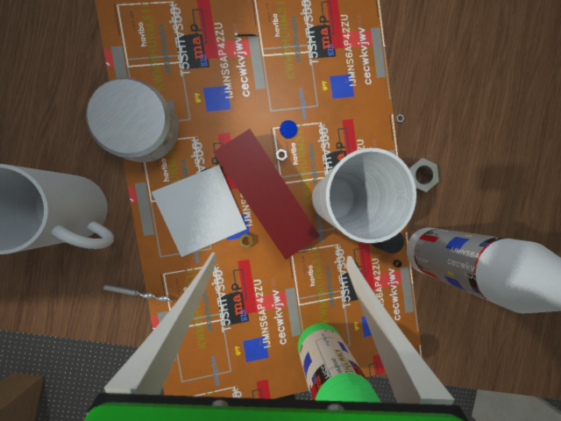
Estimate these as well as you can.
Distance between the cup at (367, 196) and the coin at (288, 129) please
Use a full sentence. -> The coin at (288, 129) lies at a distance from the cup at (367, 196) of about 5.1 inches.
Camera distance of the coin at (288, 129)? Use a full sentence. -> From the viewpoint of this photo, the coin at (288, 129) is 11.1 inches away.
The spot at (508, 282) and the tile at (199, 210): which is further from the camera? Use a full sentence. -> Comparing the tile at (199, 210) and the spot at (508, 282), the more distant object is the tile at (199, 210).
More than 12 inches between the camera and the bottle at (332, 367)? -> No
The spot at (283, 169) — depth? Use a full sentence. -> Seen from the camera, the spot at (283, 169) lies at a depth of 11.2 inches.
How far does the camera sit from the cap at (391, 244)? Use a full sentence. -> Measured from the camera, the cap at (391, 244) is 10.7 inches away.
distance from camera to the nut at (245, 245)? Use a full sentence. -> The camera is separated from the nut at (245, 245) by 10.9 inches.
